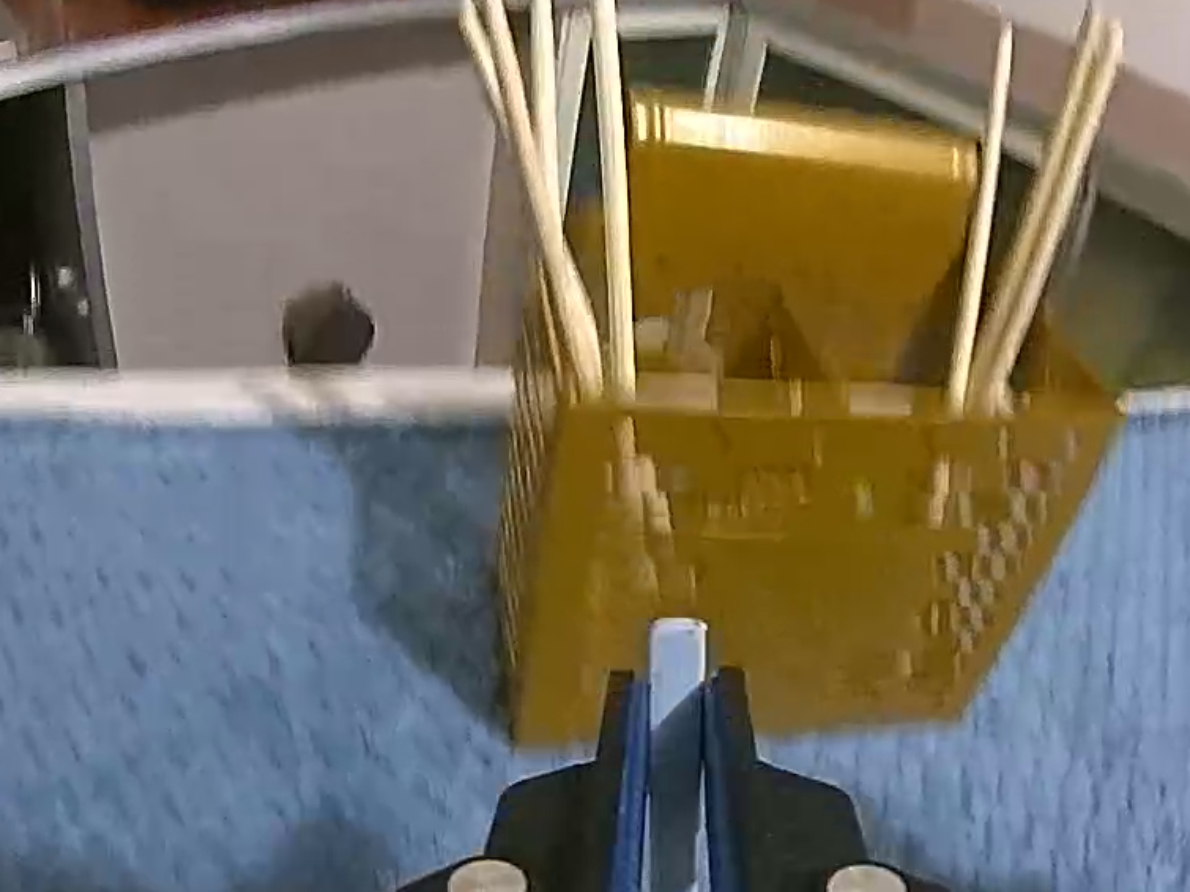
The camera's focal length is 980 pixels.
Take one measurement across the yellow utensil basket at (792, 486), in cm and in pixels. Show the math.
Actual span: about 18.1 cm
Edge pixels: (783, 732), (844, 122)
Span in pixels = sqrt((844 - 783)^2 + (732 - 122)^2) = 613 px
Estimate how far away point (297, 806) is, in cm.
24.4
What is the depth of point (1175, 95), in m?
1.350
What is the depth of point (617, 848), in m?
0.087
